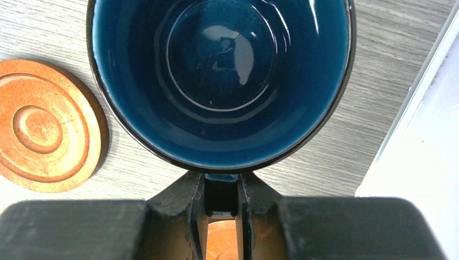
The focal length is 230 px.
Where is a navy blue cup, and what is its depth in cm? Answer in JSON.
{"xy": [222, 72], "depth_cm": 15.1}
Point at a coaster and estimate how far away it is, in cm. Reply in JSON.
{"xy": [53, 124], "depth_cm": 18.6}
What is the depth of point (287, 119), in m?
0.112
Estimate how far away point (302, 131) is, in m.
0.098
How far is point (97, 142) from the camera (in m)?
0.183
